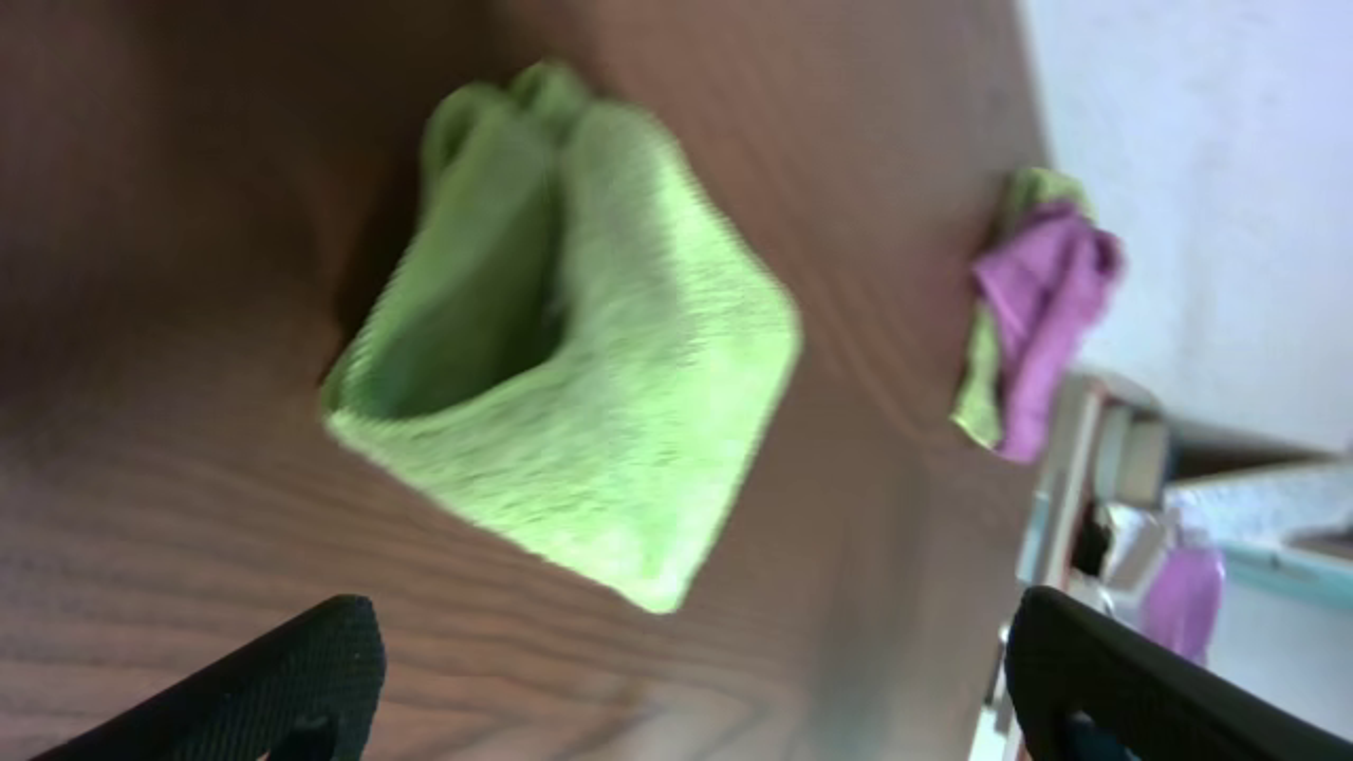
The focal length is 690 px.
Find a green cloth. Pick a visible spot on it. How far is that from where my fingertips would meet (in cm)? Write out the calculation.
Where the fingertips would meet: at (675, 624), depth ≈ 9.5 cm
Green cloth: at (561, 373), depth ≈ 14.0 cm
Ahead = object depth - fingertip depth = 14.0 - 9.5 = 4.5 cm
Right of the fingertips ≈ -2.4 cm
Down from the fingertips ≈ -3.5 cm
Straight-line distance = sqrt(ahead^2 + right^2 + down^2) = sqrt(4.5^2 + (-2.4)^2 + (-3.5)^2) = 6.2 cm
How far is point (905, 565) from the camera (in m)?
0.519
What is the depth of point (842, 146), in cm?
33.8
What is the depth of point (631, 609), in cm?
26.7
